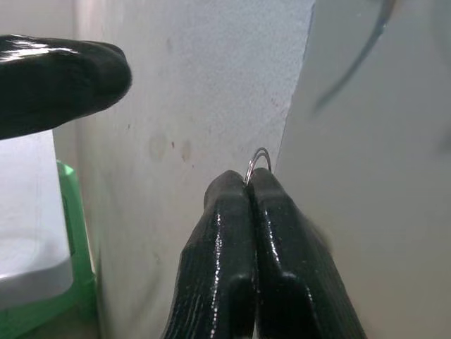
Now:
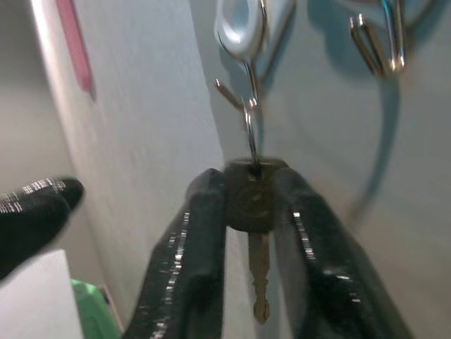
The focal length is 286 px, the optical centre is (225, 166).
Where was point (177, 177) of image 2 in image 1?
[222, 67]
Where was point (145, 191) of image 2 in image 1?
[166, 78]
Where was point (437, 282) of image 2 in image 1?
out of view
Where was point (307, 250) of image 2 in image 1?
on the gripper
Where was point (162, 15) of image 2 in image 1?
out of view
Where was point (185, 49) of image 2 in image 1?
out of view
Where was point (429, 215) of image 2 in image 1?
out of view
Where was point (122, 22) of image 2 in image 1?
out of view
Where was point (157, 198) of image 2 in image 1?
[180, 88]
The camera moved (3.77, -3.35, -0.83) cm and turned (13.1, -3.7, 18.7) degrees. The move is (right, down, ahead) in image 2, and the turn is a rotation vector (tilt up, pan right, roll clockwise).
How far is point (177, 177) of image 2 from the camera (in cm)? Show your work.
Same point in image 1: (222, 67)
Lens distortion: small
Without the rotation = (222, 67) rotated by (-13.1, 3.7, -18.7) degrees = (220, 138)
Shift in x = 220 - 177 = 43 px
Pixels from centre = 220 - 225 = -5 px
Depth = (focal length * move right - pixels from centre * move ahead) / shift = (286 * 3.77 - (-5) * (-0.83)) / 43 = (1078.22 - 4.15) / 43 = 1074.07 / 43 = 25.0 cm
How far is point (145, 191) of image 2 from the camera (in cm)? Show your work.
Same point in image 1: (166, 78)
Lens distortion: small
Without the rotation = (166, 78) rotated by (-13.1, 3.7, -18.7) degrees = (173, 165)
Shift in x = 173 - 145 = 28 px
Pixels from centre = 173 - 225 = -52 px
Depth = (focal length * move right - pixels from centre * move ahead) / shift = (286 * 3.77 - (-52) * (-0.83)) / 28 = (1078.22 - 43.16) / 28 = 1035.06 / 28 = 37.0 cm
